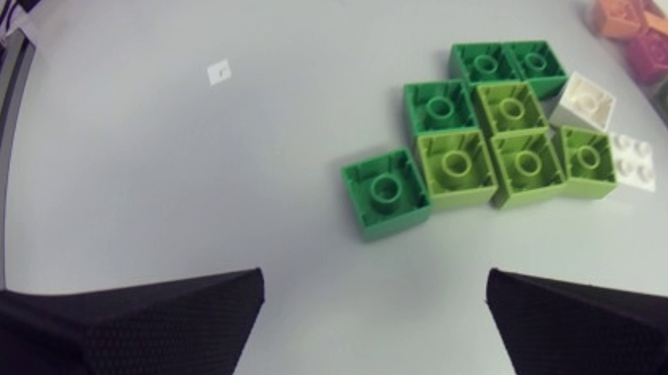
Query: For this image, determine the depth of pixel 597,168. Answer in a sentence.
Result: Pixel 597,168 appears at a camera distance of 156mm.
Query: Pixel 190,361 is how far from pixel 346,145? Answer in a sentence.
Result: The direct distance between pixel 346,145 and pixel 190,361 works out to 146mm.
Query: Is pixel 346,145 farther from the camera than pixel 190,361, or is it the other way around? Answer in a sentence.
Result: In terms of distance to the camera, between pixel 346,145 and pixel 190,361 the larger belongs to pixel 346,145.
Query: How much distance separates the camera from pixel 585,359? Answer in a sentence.
Result: In this image, the depth of pixel 585,359 is roughly 51mm.
Query: Need depth of pixel 461,169 from the camera. Answer in a sentence.
Result: The estimated depth of pixel 461,169 from the camera is 164mm.
